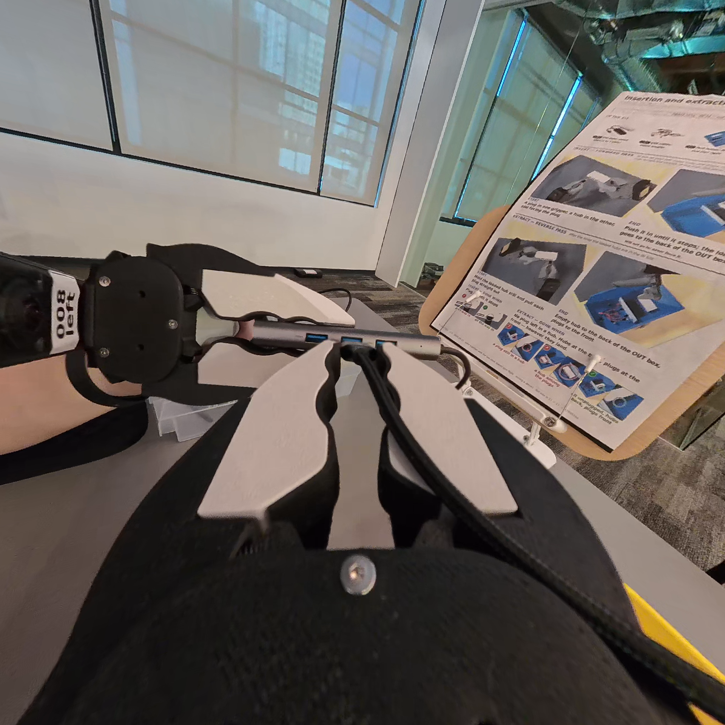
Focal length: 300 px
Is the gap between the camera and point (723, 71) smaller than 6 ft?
no
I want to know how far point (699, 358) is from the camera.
1.0 ft
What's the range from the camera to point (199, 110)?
7.1 ft
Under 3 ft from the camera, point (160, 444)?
yes
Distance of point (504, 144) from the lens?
13.2 ft
